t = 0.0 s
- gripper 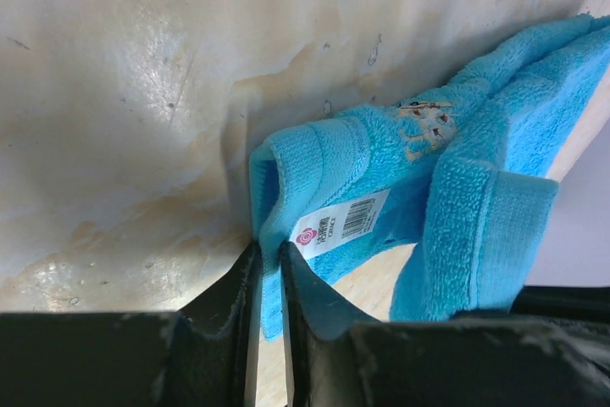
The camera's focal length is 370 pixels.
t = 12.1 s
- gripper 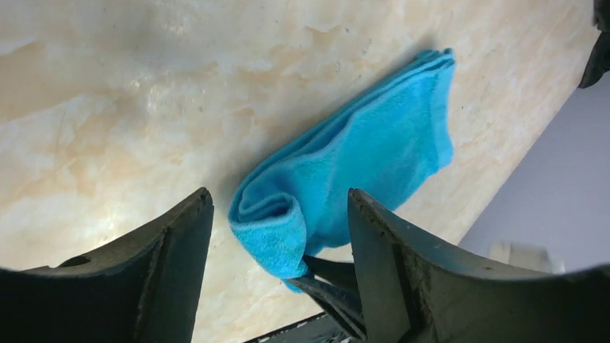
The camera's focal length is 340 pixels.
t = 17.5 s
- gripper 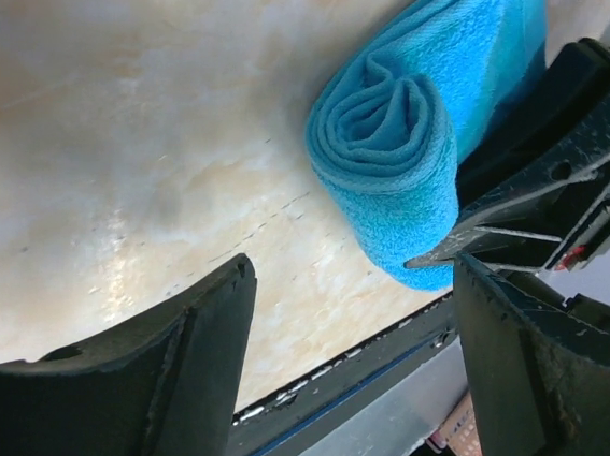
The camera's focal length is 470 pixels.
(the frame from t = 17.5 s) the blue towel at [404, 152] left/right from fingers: 0.017 m right
